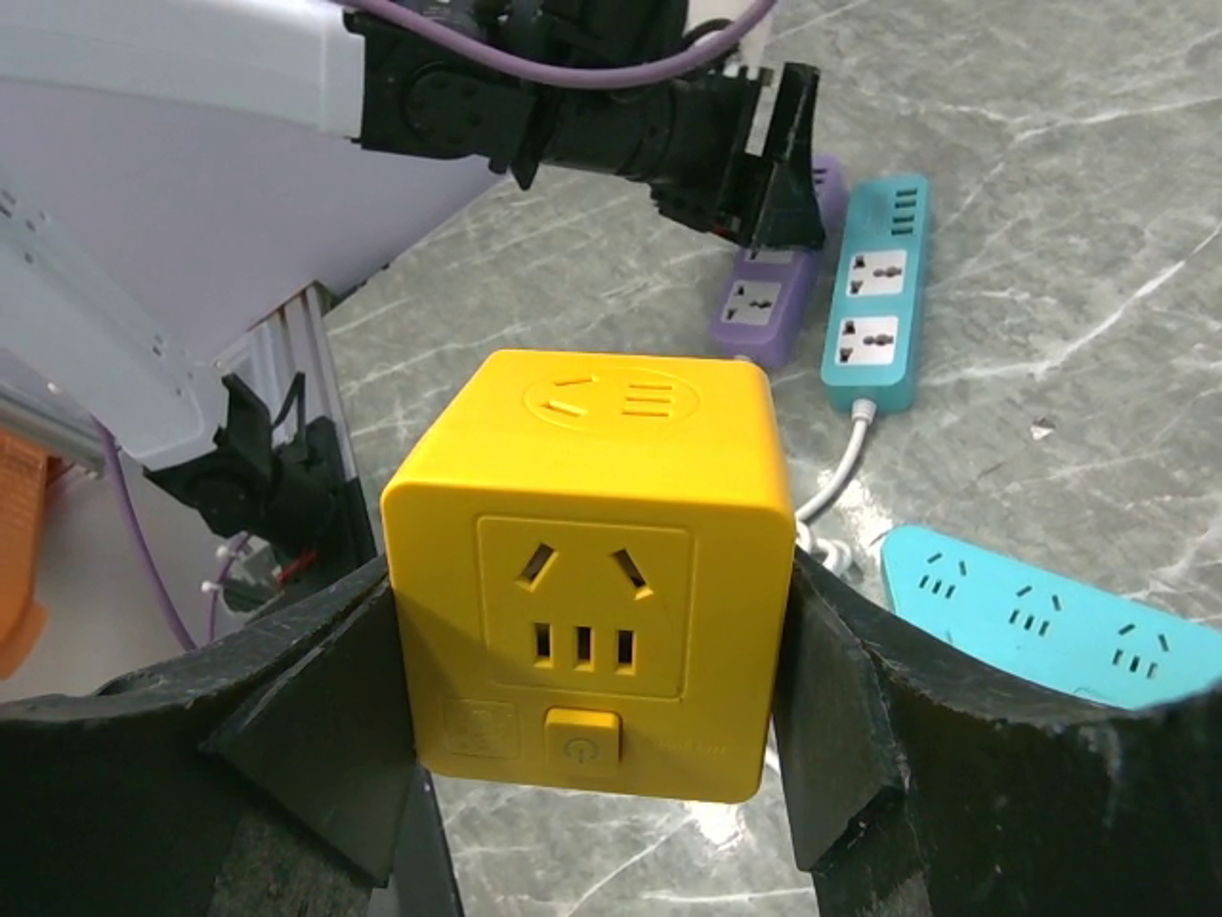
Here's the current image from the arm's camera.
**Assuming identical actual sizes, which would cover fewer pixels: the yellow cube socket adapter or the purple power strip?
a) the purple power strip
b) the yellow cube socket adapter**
a

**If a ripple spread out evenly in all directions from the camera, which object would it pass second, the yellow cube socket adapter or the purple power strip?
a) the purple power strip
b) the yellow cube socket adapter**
a

